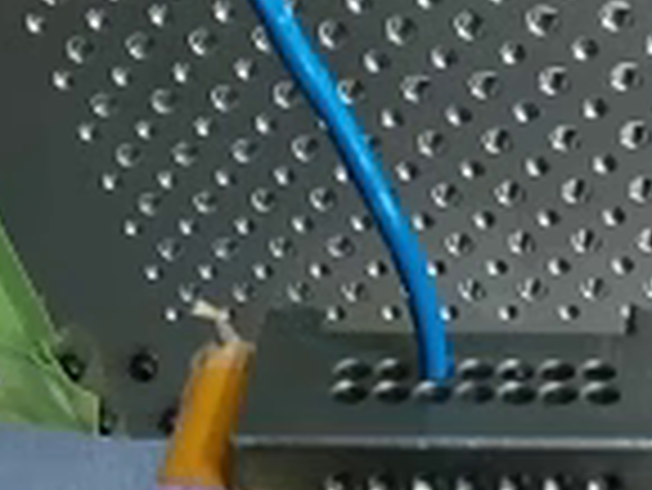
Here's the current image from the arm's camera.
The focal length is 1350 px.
* **the point at (609,155) depth value:** 380 mm.
* **the point at (366,258) or the point at (96,442) farther away:** The point at (96,442).
* **sensor-to-point at (227,159) distance:** 422 mm.
* **distance between the point at (366,258) and the point at (609,155):** 92 mm.
